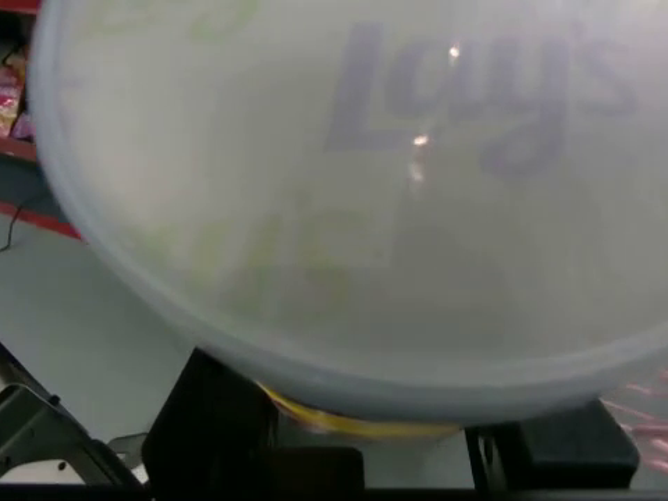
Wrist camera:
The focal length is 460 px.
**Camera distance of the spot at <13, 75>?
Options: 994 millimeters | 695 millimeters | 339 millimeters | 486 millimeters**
994 millimeters

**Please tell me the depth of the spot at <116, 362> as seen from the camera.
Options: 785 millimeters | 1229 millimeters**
1229 millimeters

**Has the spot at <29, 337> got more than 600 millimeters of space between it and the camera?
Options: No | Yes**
Yes

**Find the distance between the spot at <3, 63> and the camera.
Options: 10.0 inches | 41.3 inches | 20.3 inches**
41.3 inches

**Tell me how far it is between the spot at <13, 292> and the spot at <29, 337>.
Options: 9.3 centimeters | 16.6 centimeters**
16.6 centimeters

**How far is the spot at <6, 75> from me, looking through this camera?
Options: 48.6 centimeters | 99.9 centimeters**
99.9 centimeters

